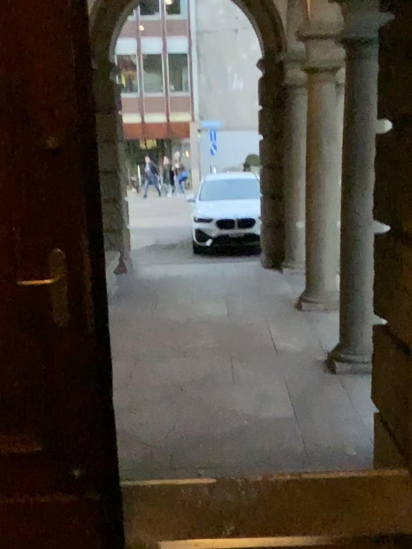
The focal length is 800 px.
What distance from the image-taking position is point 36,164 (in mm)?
2520

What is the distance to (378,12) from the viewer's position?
13.4 ft

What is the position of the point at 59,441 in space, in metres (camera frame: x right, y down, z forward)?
(-0.49, 0.56, 2.67)

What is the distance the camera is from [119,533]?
113 inches

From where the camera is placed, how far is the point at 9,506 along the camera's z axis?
2706 mm

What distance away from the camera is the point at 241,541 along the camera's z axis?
2835 mm

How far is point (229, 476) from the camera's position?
10.9 feet

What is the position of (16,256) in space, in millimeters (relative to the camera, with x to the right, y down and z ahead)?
(-597, -57, 2576)

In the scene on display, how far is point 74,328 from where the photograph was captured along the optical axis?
2606 mm

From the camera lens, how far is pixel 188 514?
9.97ft

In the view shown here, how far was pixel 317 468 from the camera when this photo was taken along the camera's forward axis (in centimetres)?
341
